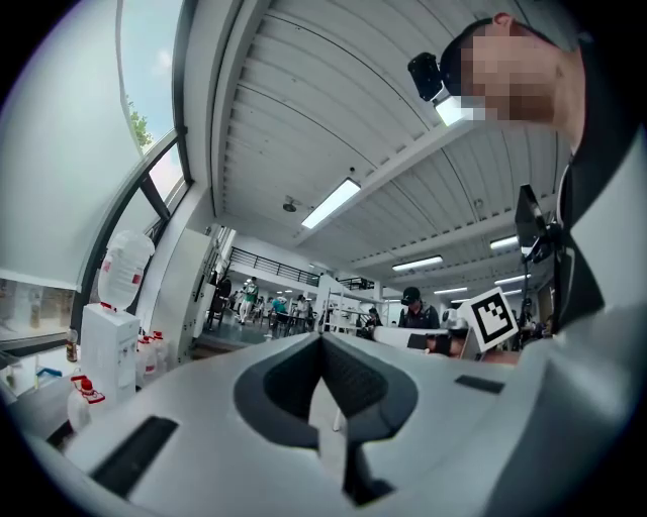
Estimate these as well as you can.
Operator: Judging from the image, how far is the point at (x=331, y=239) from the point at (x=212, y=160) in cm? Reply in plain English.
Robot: ~270 centimeters
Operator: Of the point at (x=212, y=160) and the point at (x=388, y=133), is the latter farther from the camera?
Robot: no
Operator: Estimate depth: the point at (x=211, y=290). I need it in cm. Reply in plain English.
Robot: I'd say 243 centimeters.
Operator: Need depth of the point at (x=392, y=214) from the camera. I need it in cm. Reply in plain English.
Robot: The depth is 235 centimeters.
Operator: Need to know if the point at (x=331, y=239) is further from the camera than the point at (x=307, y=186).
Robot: yes
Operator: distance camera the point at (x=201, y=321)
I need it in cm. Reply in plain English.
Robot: It's about 219 centimeters away.
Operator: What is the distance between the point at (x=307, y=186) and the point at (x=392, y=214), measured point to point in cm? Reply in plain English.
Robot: Somewhere around 144 centimeters.
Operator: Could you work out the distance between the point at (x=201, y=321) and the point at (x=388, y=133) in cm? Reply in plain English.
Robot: roughly 380 centimeters
